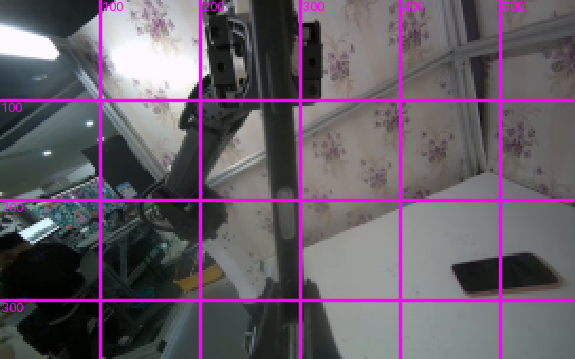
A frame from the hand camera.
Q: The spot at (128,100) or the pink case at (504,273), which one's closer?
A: the pink case at (504,273)
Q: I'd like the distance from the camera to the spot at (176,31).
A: 603mm
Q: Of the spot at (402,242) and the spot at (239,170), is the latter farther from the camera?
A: yes
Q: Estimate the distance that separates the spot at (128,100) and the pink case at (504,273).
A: 1100mm
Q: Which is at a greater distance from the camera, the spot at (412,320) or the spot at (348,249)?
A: the spot at (348,249)
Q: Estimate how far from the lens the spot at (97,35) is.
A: 609mm
